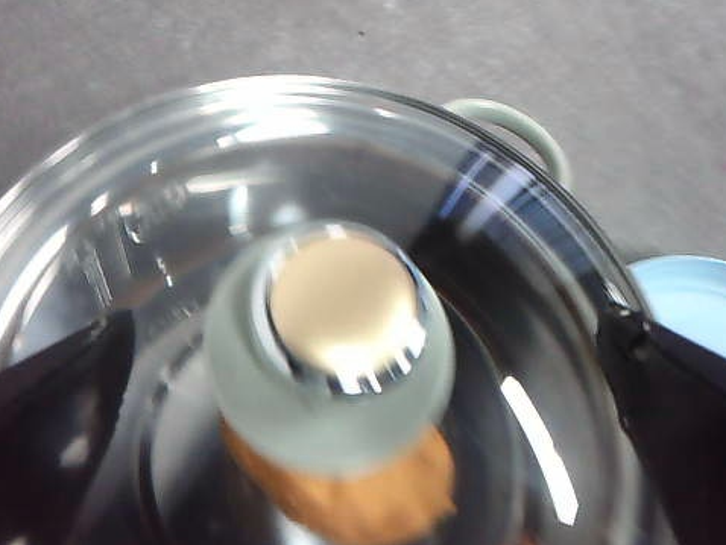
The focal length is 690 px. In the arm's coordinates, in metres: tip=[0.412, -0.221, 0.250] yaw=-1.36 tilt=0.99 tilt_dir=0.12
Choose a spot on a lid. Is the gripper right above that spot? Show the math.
Lid: at (366, 295)
Where the gripper would land: (339, 429)
Gap right in the image: about 0.004 m
Gap up in the image: about 0.028 m
Image right, in the arm's axes = (cos(yaw), sin(yaw)) = (cos(-1.36), sin(-1.36)) = (0.209, -0.978)
Image up, in the arm's axes = (-sin(yaw), cos(yaw)) = (0.978, 0.209)
Move = gap right * image right + gap up * image up = 0.004 * (0.209, -0.978) + 0.028 * (0.978, 0.209) = (0.028, 0.002) m
Goal = tip + move = (0.412, -0.221) + (0.028, 0.002) = (0.440, -0.219) m
Distance to move = sqrt(0.028^2 + 0.002^2) = 0.028 m
Lined up (within 0.02 m)? 0.028 >= 0.02, so no
